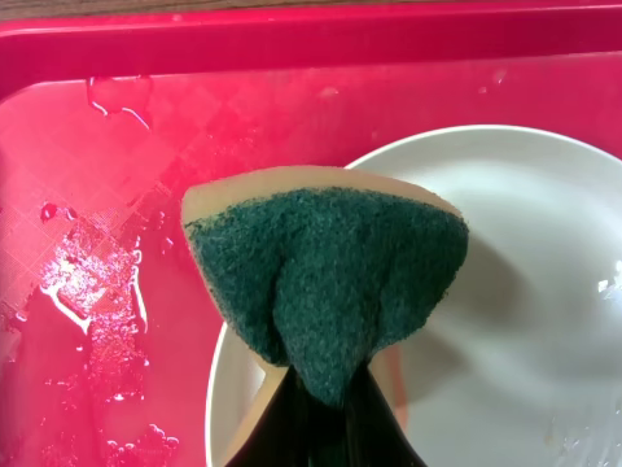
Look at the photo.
Determine the physical width of the green sponge at 328,261. Use m. Just the number. 0.04
I'm trying to tell which is farther from the camera, the round white shallow plate at 573,354 or the green sponge at 328,261. round white shallow plate
Length of the straight line joining the red tray at 64,149 and the green sponge at 328,261? Use m. Just the number. 0.12
